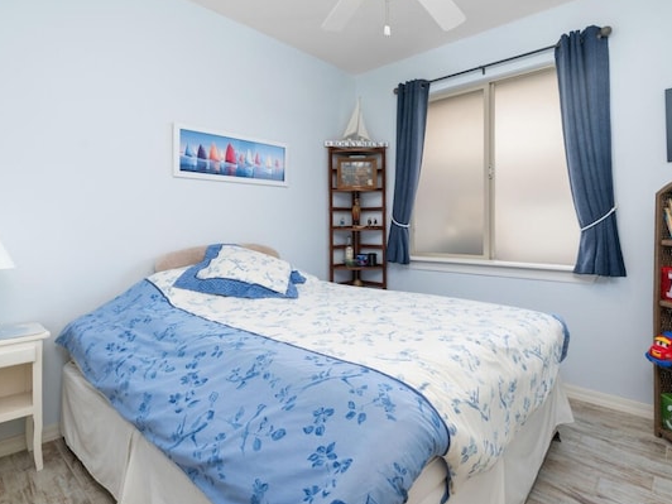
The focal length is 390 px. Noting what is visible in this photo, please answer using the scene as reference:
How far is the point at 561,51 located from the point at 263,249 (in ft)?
8.36

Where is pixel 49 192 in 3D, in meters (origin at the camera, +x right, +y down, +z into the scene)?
(-1.57, -0.32, 2.13)

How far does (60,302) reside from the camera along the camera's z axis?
2.19 metres

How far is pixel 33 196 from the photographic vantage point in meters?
2.08

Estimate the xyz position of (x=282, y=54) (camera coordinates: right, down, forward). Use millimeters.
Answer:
(-454, -1666, 3302)

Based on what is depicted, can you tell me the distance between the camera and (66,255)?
2.20m

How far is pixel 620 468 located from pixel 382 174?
9.03ft

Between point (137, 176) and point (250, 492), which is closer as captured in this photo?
point (250, 492)

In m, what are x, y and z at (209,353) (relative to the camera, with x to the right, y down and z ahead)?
(-0.46, 0.37, 1.40)

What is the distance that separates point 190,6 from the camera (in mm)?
2697

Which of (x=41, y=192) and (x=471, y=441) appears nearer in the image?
(x=471, y=441)

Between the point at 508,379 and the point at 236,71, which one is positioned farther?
the point at 236,71

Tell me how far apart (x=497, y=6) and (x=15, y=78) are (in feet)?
9.83

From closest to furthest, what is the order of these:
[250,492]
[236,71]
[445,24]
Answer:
[250,492], [445,24], [236,71]

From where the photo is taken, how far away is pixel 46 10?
2103mm

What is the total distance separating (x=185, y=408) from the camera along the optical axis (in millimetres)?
1221

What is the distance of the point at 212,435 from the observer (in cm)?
107

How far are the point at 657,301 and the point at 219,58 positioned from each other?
10.6 ft

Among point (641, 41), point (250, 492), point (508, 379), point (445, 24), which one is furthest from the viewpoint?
point (641, 41)

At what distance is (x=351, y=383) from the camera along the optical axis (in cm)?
104

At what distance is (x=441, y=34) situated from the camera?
10.3 ft

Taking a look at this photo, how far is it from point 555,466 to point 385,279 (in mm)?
2123

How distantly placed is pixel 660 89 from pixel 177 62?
3.06 meters
